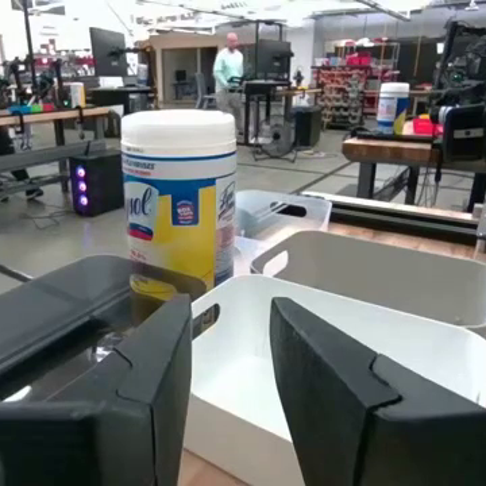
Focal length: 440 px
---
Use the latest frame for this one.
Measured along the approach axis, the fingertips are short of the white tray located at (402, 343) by eighteen centimetres.
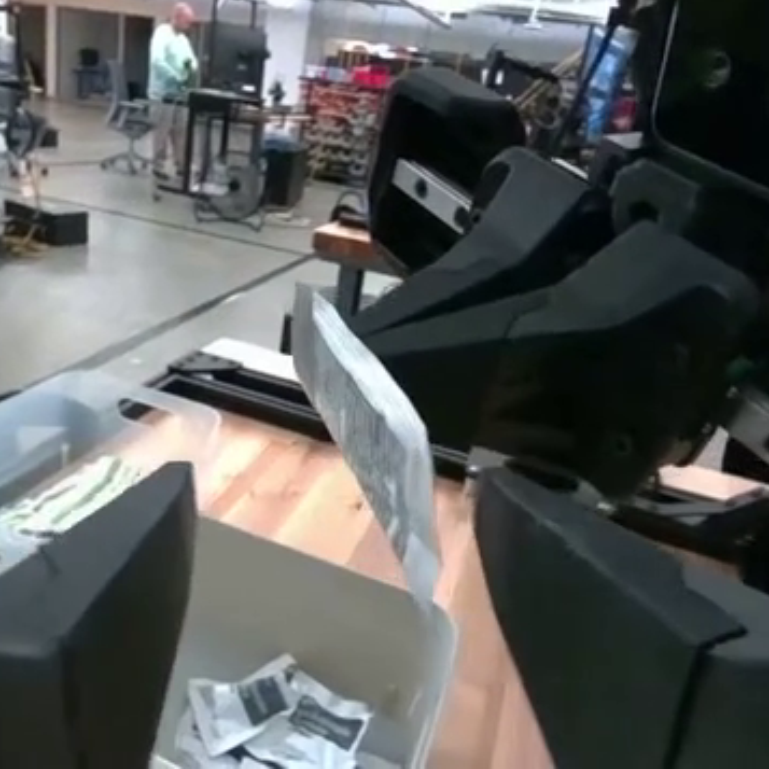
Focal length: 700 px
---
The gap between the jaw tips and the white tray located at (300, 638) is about thirty centimetres.
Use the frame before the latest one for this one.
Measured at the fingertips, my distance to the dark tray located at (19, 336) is thirty-one centimetres.
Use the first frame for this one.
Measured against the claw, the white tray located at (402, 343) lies right.
